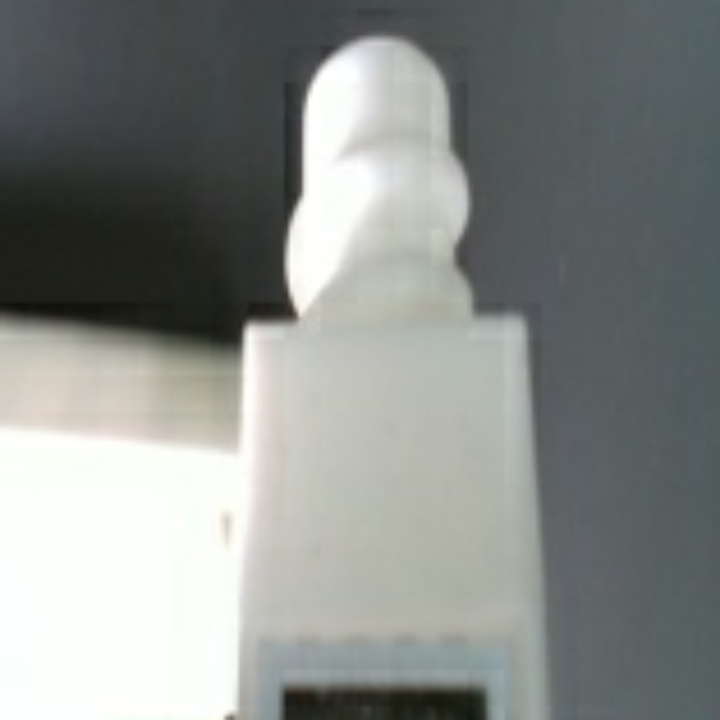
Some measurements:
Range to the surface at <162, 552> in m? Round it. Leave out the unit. 0.19
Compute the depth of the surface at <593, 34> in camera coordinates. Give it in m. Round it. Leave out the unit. 0.17
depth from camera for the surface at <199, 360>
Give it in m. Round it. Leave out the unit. 0.17
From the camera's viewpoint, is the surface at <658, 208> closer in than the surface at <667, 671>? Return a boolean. True
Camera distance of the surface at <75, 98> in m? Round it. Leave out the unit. 0.16
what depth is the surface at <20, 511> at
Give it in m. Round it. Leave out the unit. 0.18
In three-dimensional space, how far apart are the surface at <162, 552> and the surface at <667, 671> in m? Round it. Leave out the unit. 0.15
